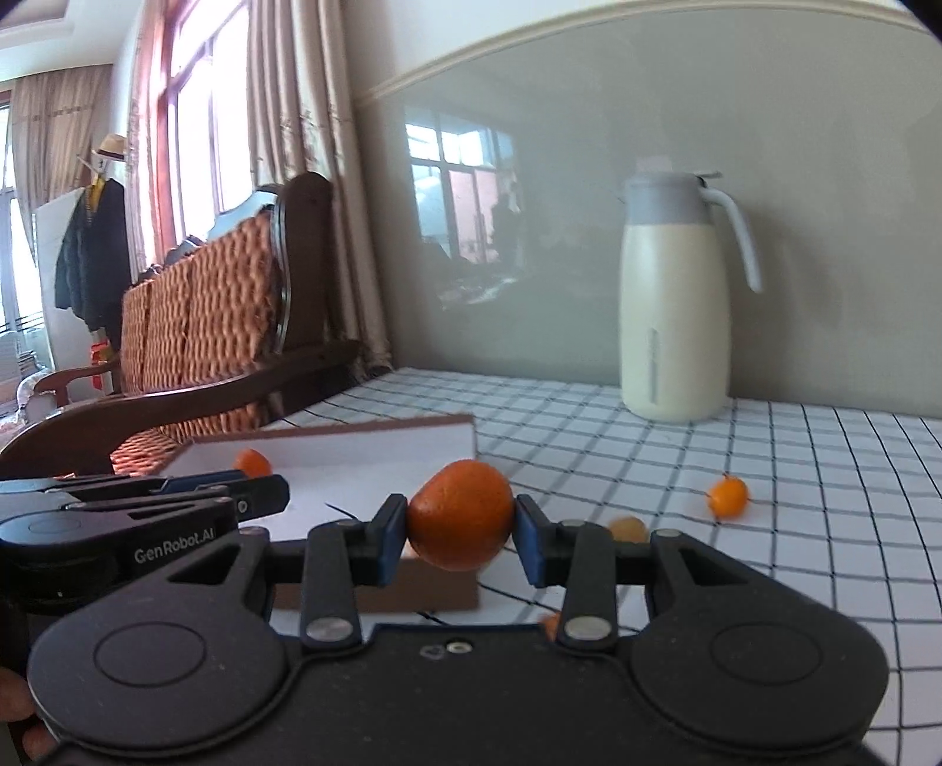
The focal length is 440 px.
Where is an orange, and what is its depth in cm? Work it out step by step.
Location: (459, 519)
Edges: (422, 557), (503, 476)
Apparent size = sqrt((503 - 422)^2 + (557 - 476)^2) = 115 px
Real size ≈ 3.5 cm
Depth = focal length * real size / apparent size = 440 * 3.5 / 115 = 13.4 cm
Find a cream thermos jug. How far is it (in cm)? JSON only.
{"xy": [675, 291], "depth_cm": 40.4}
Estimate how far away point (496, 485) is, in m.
0.131
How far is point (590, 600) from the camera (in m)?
0.064
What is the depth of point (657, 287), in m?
0.414
